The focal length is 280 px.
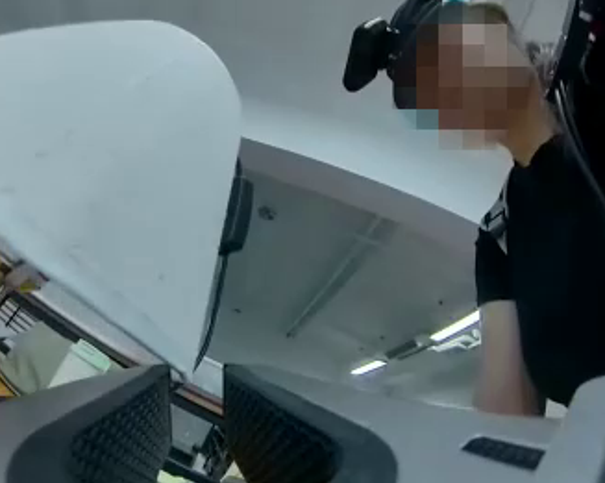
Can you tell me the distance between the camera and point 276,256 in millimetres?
3764

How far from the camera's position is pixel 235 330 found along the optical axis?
520.1cm

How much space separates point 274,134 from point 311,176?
349mm

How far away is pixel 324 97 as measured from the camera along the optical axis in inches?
79.83

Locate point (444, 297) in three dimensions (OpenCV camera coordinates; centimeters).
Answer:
(190.5, 72.4, 374.8)

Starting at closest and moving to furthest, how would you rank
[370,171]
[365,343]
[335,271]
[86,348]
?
1. [86,348]
2. [370,171]
3. [335,271]
4. [365,343]

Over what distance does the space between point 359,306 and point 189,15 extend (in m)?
4.212

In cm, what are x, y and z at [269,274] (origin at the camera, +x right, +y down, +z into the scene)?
(-47.5, 49.5, 412.1)

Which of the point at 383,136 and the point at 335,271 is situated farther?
the point at 335,271

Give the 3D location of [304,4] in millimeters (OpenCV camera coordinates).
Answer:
(139, -1867, 1867)

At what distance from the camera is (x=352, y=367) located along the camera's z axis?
5567mm

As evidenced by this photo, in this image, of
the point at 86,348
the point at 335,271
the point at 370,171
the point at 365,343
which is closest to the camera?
the point at 86,348

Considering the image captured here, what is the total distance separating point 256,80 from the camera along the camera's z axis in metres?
1.995

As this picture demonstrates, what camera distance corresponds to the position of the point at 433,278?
3559mm

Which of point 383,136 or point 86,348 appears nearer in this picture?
point 86,348

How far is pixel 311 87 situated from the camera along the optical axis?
2.050 meters

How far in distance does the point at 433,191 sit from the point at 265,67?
63.00 inches

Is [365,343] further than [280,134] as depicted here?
Yes

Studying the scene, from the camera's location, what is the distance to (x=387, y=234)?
3177 millimetres

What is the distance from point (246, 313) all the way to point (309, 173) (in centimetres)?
405.1

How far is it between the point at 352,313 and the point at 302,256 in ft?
4.790

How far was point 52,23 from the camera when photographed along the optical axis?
1736 mm

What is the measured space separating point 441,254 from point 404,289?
0.767 m
